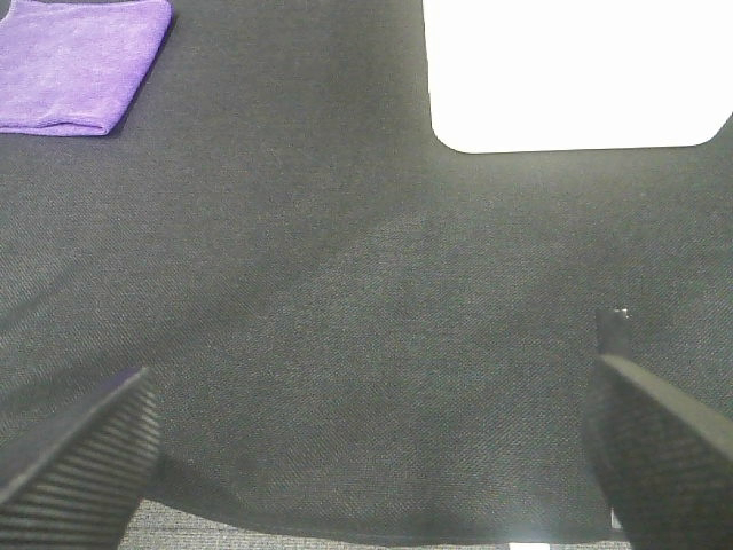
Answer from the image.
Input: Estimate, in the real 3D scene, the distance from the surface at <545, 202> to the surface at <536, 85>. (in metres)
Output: 0.081 m or so.
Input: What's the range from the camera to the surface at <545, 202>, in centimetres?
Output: Looks like 41.0 cm.
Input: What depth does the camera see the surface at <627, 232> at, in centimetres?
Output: About 39.2 cm from the camera.
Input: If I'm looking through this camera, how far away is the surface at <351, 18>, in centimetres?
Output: The surface at <351, 18> sits about 54.3 cm away.
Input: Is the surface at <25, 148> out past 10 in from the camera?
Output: yes
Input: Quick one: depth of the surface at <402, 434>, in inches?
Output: Looks like 12.7 in.
